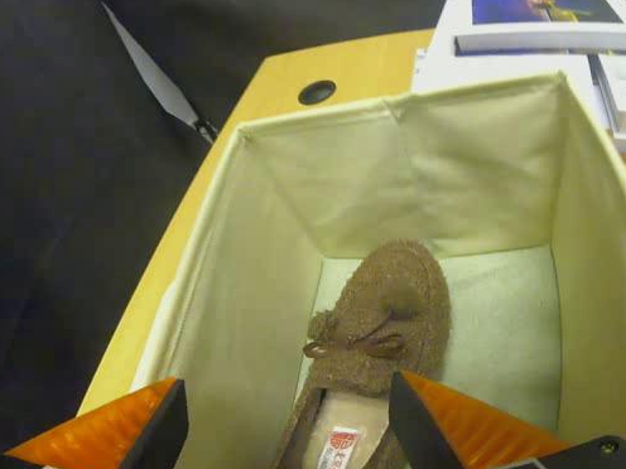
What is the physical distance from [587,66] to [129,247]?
0.868 metres

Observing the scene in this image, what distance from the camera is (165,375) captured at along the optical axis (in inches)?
6.65

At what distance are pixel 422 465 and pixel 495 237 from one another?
0.224 meters

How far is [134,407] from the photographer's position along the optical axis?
0.112 m

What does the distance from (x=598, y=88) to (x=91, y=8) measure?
2.904 feet

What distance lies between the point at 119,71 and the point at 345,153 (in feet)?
2.411

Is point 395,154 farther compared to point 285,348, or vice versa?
point 285,348

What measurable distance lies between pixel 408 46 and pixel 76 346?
0.877 m

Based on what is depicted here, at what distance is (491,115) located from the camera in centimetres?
19.7

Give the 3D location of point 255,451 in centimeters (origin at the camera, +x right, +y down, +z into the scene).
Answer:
(-3.5, 16.3, 23.3)

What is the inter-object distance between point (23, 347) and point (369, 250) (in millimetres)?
693

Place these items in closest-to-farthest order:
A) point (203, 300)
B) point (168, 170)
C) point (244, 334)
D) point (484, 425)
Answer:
1. point (484, 425)
2. point (203, 300)
3. point (244, 334)
4. point (168, 170)

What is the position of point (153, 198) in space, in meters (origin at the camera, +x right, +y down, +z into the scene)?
(-0.352, -0.090, 0.866)

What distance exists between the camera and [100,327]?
0.774 metres

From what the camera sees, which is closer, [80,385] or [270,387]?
[270,387]

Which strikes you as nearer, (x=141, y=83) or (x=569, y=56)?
(x=569, y=56)

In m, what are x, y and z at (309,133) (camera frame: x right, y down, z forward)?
(-0.001, -0.068, 0.237)

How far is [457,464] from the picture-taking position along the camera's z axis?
0.275 ft

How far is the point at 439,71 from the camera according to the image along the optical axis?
35.8 cm

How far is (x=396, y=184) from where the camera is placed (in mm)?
262

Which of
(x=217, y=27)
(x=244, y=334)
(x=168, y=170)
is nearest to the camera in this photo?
(x=244, y=334)

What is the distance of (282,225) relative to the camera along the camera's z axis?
11.50 inches

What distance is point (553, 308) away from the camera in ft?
0.850
